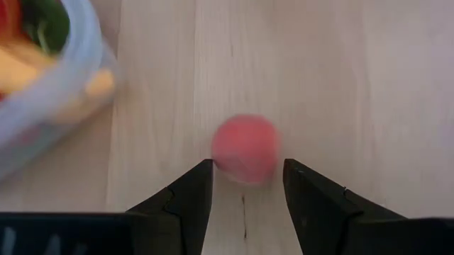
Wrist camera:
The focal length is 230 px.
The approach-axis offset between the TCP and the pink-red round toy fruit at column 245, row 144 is 0.6 cm.
